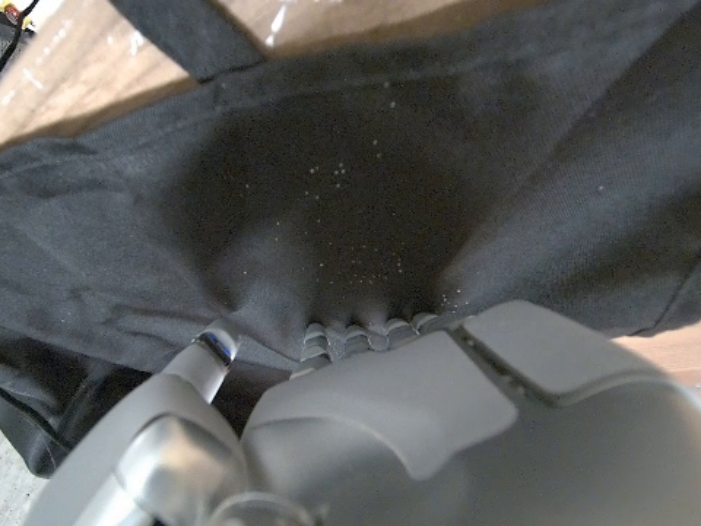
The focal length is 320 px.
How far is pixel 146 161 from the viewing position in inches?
3.27

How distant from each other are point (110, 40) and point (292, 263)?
7.6 cm

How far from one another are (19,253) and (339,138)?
0.415 ft

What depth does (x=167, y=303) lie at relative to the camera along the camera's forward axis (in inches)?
4.92

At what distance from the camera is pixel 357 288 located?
125 mm

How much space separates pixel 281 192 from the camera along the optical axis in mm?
95

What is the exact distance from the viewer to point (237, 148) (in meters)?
0.085

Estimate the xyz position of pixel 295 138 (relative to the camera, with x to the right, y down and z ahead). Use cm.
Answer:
(-1.5, -3.0, 8.5)

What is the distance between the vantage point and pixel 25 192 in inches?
3.50

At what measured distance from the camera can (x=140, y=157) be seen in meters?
0.082

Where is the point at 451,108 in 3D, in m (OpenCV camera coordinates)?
(0.023, -0.033, 0.081)

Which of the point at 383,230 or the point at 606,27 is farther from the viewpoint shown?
the point at 383,230

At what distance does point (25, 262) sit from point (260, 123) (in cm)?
11.2

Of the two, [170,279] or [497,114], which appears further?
[170,279]

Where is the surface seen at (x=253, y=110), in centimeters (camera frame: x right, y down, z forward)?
(-2.4, -3.5, 7.9)

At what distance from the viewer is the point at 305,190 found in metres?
0.095

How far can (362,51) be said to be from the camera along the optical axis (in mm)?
73

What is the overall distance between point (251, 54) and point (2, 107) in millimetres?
86

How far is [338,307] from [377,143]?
0.064 m

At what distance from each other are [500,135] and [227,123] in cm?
6.8
